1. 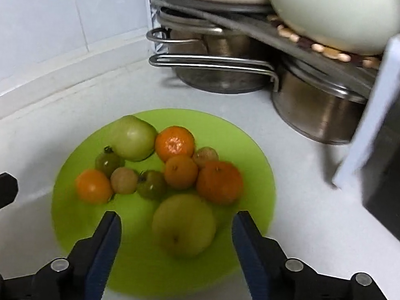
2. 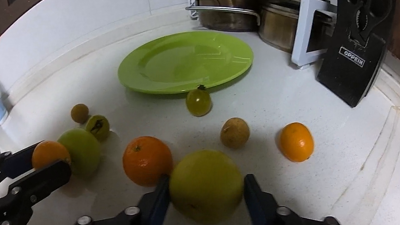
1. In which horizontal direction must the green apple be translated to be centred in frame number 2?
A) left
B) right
B
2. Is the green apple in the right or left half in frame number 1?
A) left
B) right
A
